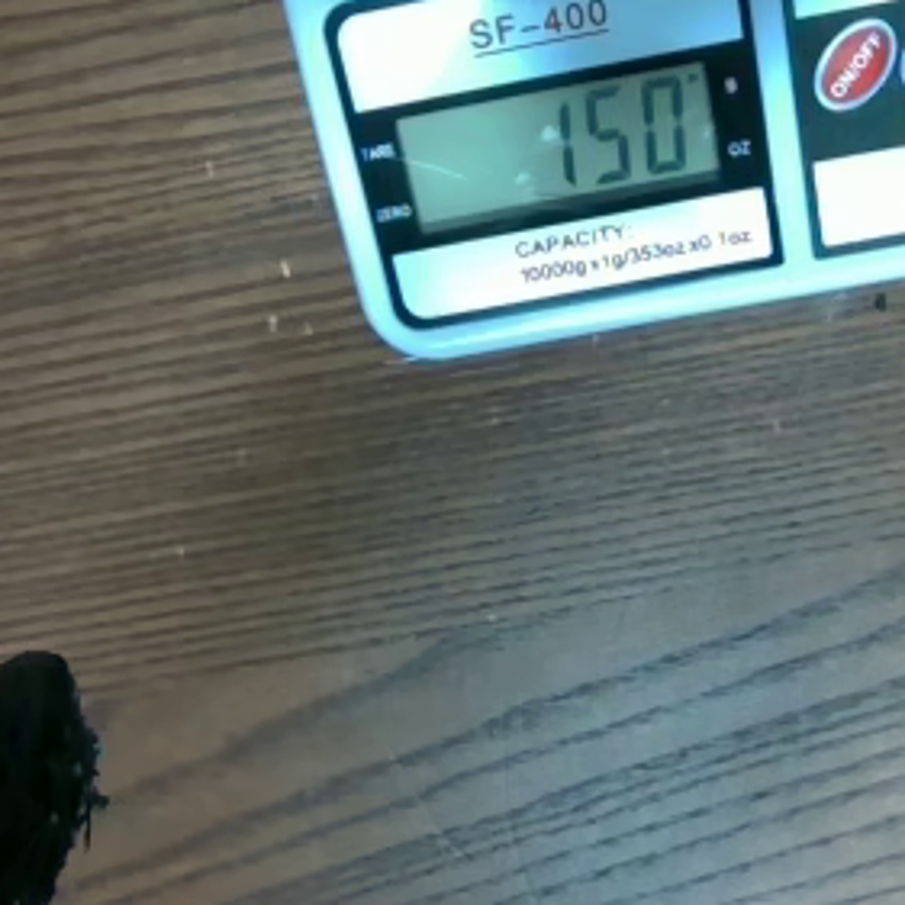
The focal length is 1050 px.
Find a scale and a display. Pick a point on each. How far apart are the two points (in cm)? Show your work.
Scale: pixel (758, 49), depth ≈ 17.1 cm
Display: pixel (607, 136), depth ≈ 17.6 cm
Gap in the image plane ≈ 2.8 cm
Depth gap = 17.6 − 17.1 = 0.5 cm
Distance = √(gap in the image plane² + depth gap²) = √(2.8² + 0.5²) = 2.8 cm
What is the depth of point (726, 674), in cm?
21.5
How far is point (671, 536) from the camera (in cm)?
20.9
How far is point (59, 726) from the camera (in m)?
0.092
